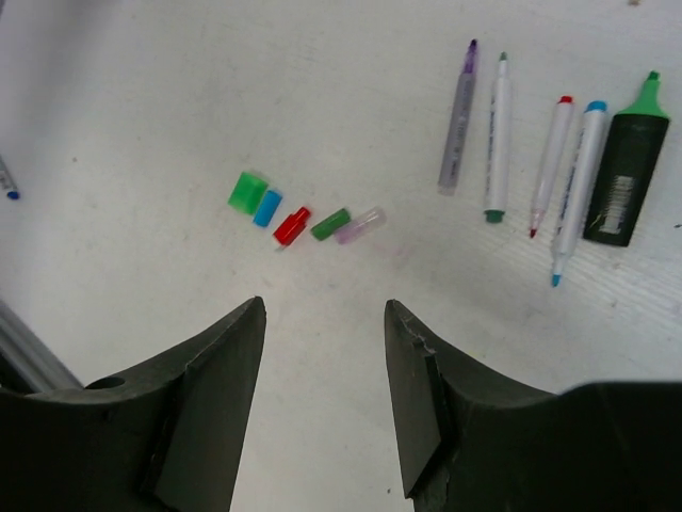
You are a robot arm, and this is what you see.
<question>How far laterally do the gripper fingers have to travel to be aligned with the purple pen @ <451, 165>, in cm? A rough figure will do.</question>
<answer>Should be 8 cm to the right.</answer>
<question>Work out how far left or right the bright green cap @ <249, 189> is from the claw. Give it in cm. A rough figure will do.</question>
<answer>7 cm to the left, more or less.</answer>
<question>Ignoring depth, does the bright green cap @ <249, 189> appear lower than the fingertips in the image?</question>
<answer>No.</answer>
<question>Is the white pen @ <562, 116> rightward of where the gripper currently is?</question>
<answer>Yes.</answer>
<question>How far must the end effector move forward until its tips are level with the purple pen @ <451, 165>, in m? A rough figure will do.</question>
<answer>Looks like 0.15 m.</answer>
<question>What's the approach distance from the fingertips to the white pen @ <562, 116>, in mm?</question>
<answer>Approx. 151 mm.</answer>
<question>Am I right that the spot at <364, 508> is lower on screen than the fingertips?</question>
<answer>Yes.</answer>
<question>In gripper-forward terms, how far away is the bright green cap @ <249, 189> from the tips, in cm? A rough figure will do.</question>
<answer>About 19 cm along the axis.</answer>
